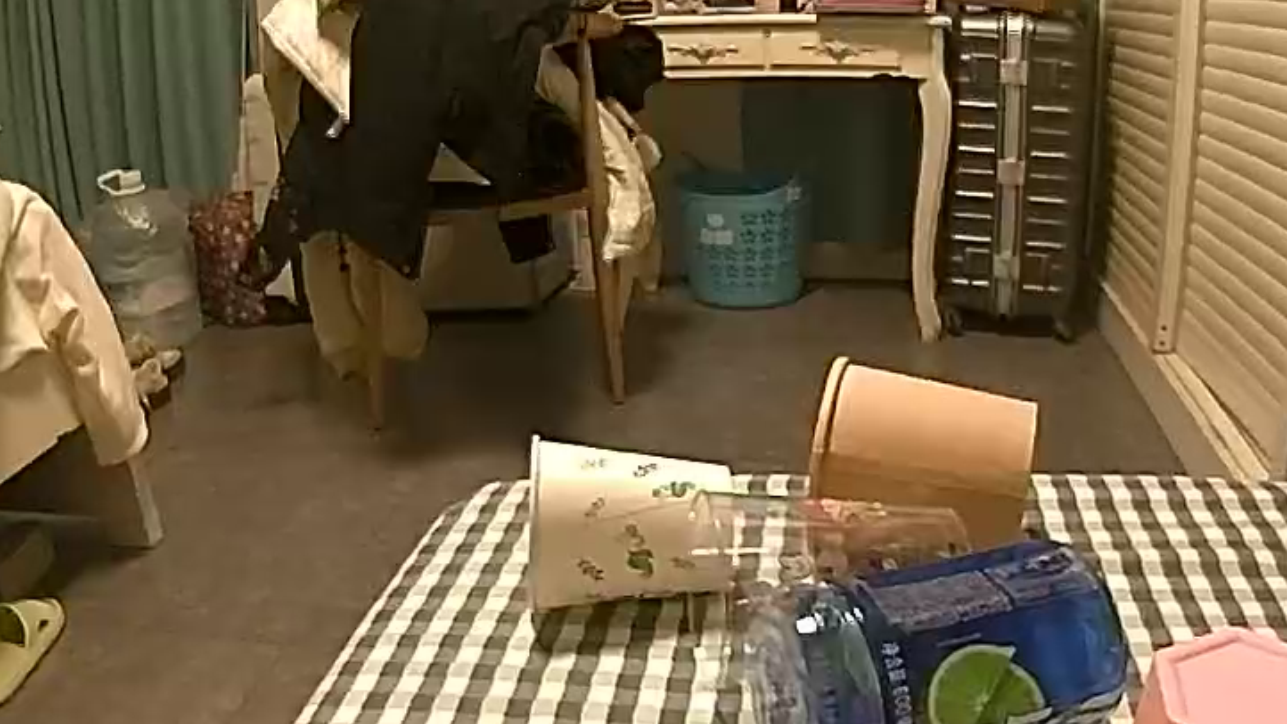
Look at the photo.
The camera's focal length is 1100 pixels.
If the camera were pointing due south, would the blue bottle at <908, 676> be east or west of the white paper cup at <621, 523>?
West
Which side of the brown paper cup at <888, 436> would you tap to send it toward the middle of the picture, left or right?
Right
If the blue bottle at <908, 676> were turned to face away from the white paper cup at <621, 523>, which way would it face in the image, right or left?
Right
Which side border of the image, left or right, has less space between it and the brown paper cup at <888, 436>?
Right
